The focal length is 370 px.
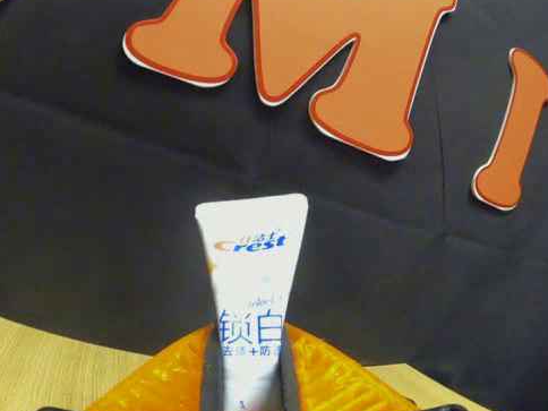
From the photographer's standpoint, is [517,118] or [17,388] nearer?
[17,388]

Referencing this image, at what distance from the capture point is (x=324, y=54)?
1.272 feet

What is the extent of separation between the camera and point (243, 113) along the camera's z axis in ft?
1.26

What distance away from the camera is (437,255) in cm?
58.1

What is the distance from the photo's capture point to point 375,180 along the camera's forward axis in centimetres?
47.7

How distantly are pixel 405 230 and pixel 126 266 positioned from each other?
40.5 centimetres

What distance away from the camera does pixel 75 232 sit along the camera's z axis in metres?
0.37

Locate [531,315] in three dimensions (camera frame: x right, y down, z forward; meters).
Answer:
(0.658, 0.346, 0.704)

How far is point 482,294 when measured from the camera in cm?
69.1

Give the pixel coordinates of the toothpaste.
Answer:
[253, 292]

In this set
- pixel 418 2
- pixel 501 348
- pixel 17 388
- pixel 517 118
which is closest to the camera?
pixel 17 388

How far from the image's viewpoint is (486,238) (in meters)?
0.62

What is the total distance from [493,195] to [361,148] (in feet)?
1.06

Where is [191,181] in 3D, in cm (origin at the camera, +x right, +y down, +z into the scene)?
(-9.3, -2.9, 39.7)

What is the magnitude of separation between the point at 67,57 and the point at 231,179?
0.24m

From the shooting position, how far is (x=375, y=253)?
0.53 m

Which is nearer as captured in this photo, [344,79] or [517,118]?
[344,79]

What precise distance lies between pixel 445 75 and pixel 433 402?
0.66m
